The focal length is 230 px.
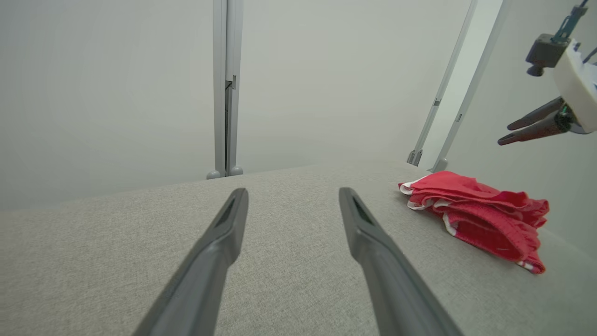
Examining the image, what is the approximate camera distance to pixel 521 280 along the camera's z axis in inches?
10.21

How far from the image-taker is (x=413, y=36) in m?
0.82

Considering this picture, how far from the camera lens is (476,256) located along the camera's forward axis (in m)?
0.28

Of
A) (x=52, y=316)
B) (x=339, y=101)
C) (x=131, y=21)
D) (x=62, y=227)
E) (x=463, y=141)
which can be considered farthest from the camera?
(x=463, y=141)

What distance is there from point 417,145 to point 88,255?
1.24 metres

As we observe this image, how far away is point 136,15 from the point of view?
1.401ft

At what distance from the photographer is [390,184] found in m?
0.44

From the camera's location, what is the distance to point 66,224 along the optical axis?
0.789 feet

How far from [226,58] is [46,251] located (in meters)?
0.50

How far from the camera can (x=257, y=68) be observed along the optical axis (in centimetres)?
61.4

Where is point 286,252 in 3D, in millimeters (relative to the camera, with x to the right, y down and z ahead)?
(-11, 93, 239)

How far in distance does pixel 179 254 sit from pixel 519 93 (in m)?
1.05

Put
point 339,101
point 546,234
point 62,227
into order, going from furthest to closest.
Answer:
point 339,101 → point 546,234 → point 62,227

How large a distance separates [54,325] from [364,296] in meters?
0.24

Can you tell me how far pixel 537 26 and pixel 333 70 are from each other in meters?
0.65

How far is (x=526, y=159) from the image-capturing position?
2.478 ft

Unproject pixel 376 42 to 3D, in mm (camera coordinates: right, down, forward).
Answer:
(266, -405, 760)

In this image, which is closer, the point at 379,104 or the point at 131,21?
the point at 131,21

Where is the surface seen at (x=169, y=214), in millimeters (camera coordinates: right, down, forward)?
(-154, 62, 276)

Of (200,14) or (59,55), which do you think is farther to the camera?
(200,14)

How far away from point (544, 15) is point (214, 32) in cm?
96.4

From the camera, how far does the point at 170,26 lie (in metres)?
0.47
